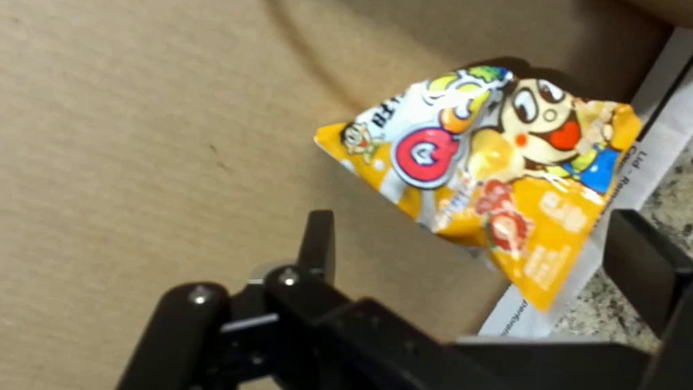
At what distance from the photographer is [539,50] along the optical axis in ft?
0.635

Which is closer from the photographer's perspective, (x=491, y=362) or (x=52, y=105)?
(x=491, y=362)

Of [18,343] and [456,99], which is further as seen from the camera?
[18,343]

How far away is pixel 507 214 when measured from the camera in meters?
0.157

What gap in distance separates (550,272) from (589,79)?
0.094m

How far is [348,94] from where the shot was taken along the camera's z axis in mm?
198

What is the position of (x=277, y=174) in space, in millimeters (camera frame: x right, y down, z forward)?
(-28, -9, 211)

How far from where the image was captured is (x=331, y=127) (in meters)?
0.184

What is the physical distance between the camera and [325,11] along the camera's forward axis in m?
0.184

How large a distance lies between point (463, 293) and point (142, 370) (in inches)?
7.04

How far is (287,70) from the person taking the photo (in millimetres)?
193

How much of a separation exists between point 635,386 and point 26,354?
0.256 m

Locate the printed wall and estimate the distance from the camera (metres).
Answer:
(674,118), 0.177 metres

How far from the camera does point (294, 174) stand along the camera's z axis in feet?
0.693

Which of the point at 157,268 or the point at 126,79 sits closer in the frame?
the point at 126,79

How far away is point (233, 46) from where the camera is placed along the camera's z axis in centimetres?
18.8

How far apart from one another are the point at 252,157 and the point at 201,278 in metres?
0.063

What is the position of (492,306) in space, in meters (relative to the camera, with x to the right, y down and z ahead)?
(0.072, 0.055, 0.246)
